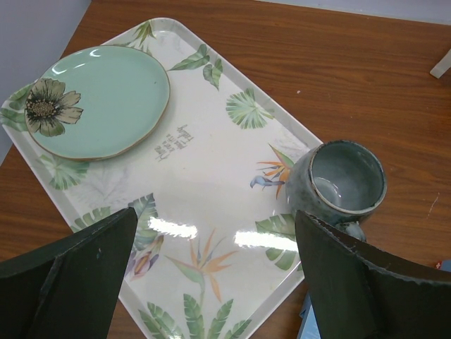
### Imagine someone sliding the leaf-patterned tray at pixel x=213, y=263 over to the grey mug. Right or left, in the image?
Right.

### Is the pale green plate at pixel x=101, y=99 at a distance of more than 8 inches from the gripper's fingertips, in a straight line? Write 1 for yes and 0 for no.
1

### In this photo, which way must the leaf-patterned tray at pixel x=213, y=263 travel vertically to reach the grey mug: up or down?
Up.

